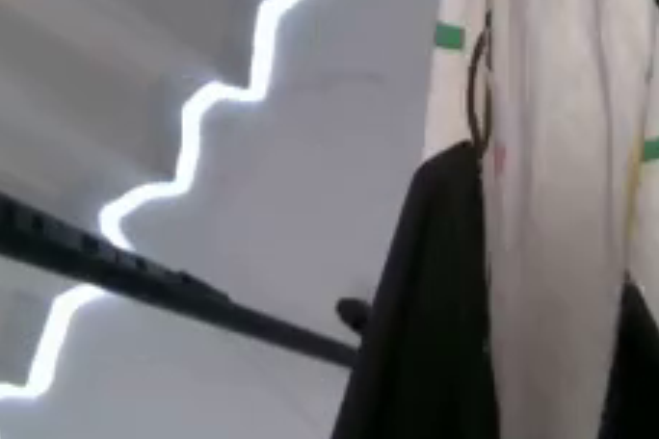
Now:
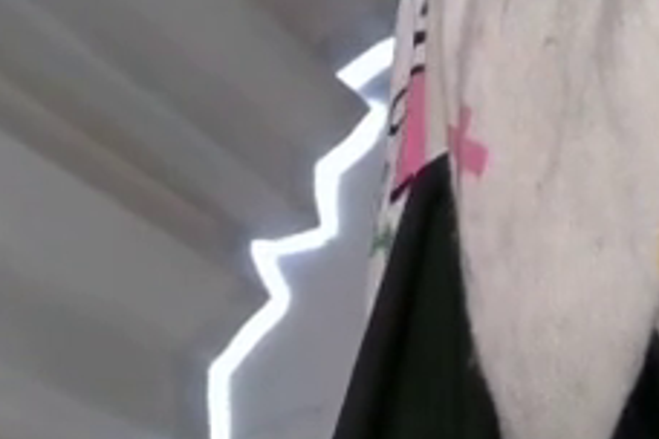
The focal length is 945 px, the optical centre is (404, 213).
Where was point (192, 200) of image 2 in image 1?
out of view
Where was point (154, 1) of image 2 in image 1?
out of view
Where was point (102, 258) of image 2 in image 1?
out of view
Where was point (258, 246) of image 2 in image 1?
out of view
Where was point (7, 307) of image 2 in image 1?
out of view
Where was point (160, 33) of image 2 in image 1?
out of view
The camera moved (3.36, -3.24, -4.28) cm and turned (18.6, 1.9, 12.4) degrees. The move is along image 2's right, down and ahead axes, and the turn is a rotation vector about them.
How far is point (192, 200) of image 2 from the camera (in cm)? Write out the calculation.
Same point in image 1: out of view, so can't triangulate
Estimated depth ≈ 139.2 cm
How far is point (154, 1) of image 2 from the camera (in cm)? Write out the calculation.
Same point in image 1: out of view, so can't triangulate
Estimated depth ≈ 128.3 cm
